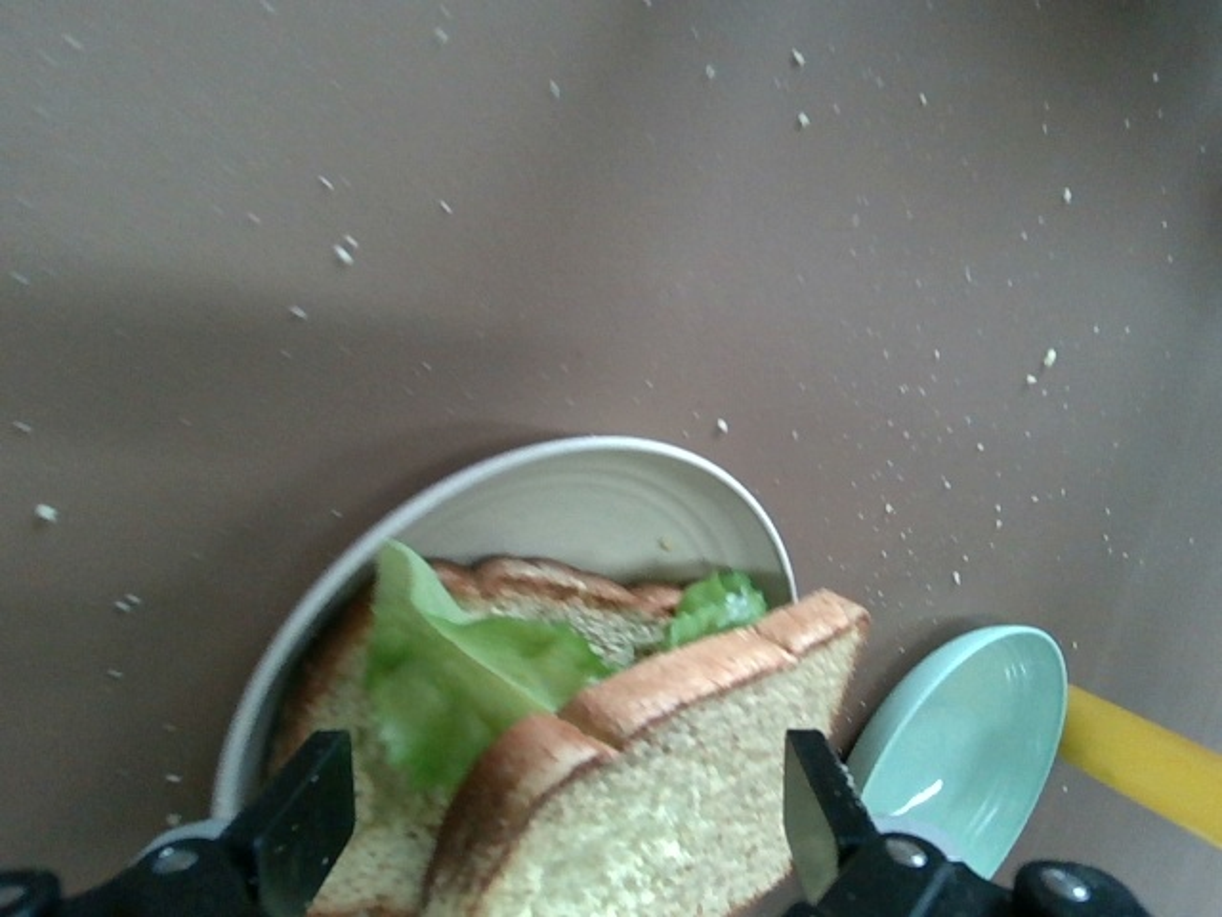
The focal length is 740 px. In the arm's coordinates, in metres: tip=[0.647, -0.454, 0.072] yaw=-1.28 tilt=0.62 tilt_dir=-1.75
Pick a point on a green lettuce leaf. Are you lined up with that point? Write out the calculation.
Green lettuce leaf: at (451, 669)
Where the gripper would land, going straight down: (496, 658)
Error right in the image ≈ -0.010 m
Error up in the image ≈ -0.002 m
Image right, in the arm's axes = (cos(yaw), sin(yaw)) = (cos(-1.28), sin(-1.28)) = (0.287, -0.958)
Image up, in the arm's axes = (-sin(yaw), cos(yaw)) = (0.958, 0.287)
Move = error right × image right + error up × image up = -0.010 × (0.287, -0.958) + (-0.002) × (0.958, 0.287) = (-0.005, 0.009) m
Target = tip + move = (0.647, -0.454) + (-0.005, 0.009) = (0.642, -0.445) m
Distance to move = √((-0.005)² + 0.009²) = 0.010 m
Lined up (within 0.02 m)? 0.010 < 0.02, so yes
